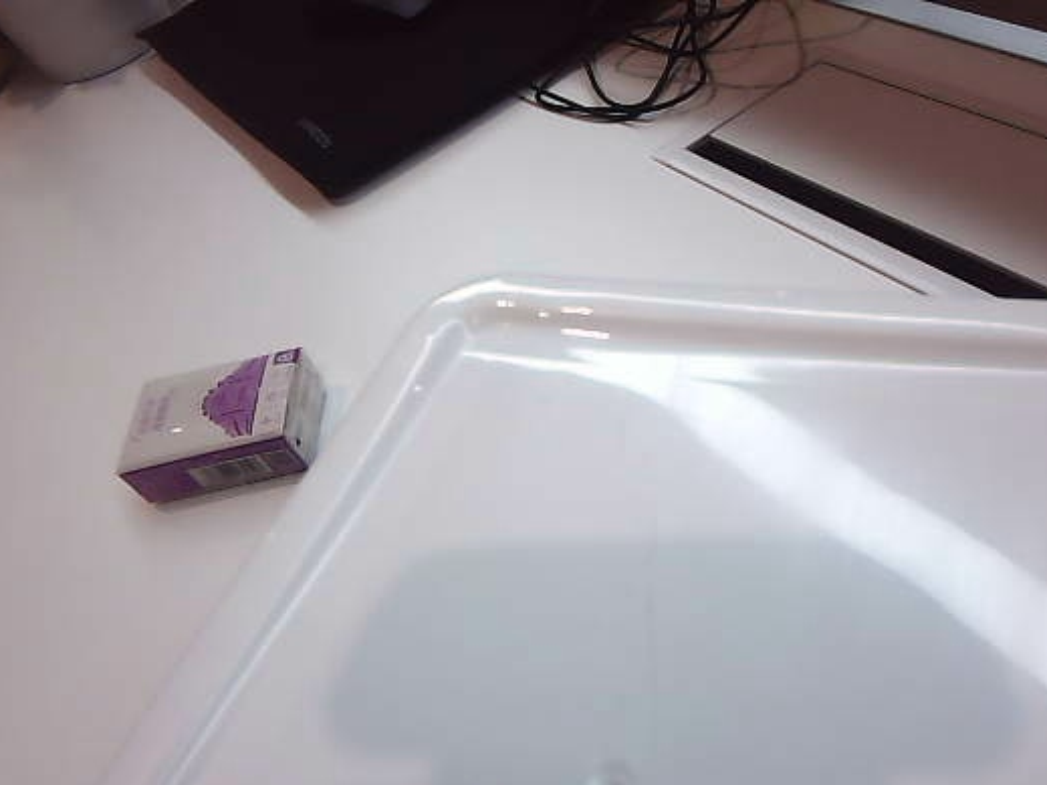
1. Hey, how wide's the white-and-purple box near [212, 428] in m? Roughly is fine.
0.05 meters
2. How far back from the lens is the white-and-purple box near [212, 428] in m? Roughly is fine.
0.38 meters
